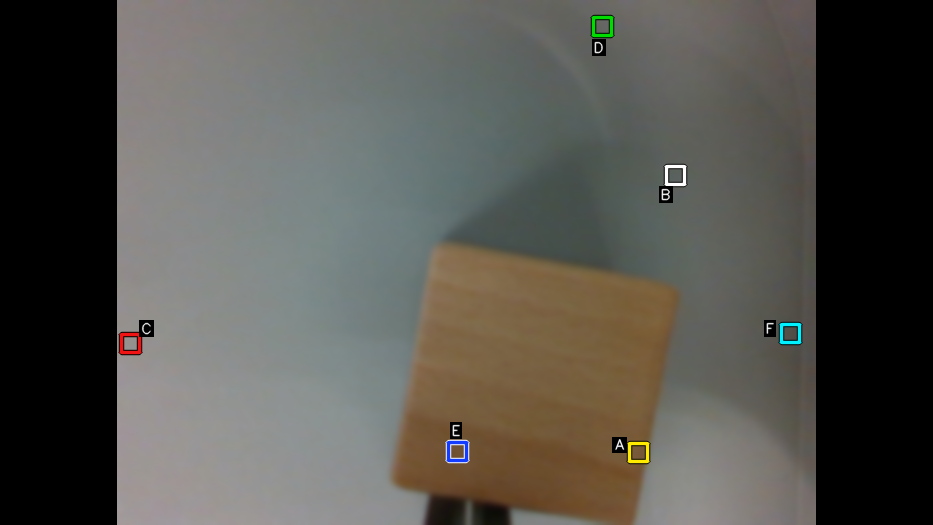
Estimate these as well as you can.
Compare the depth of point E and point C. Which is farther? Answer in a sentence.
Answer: Point C is the more distant one.
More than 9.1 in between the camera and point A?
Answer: no
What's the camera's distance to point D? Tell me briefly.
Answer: Somewhere near 5.9 in.
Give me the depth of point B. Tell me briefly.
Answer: Estimated at 6.0 in.
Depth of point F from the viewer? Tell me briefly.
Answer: Maybe 6.1 in.
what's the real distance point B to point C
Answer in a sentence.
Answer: It comes to 5.1 in.
